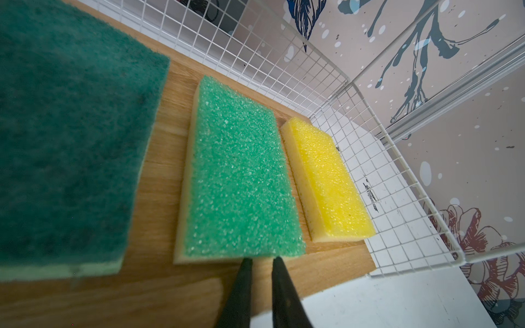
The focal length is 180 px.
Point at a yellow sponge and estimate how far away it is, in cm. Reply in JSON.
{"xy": [338, 219], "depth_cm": 14.2}
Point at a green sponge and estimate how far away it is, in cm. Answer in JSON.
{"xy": [238, 213], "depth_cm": 9.3}
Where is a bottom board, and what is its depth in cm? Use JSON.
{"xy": [163, 294], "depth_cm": 7.5}
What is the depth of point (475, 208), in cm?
43.8
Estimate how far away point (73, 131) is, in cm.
6.7
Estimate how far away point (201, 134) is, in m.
0.10
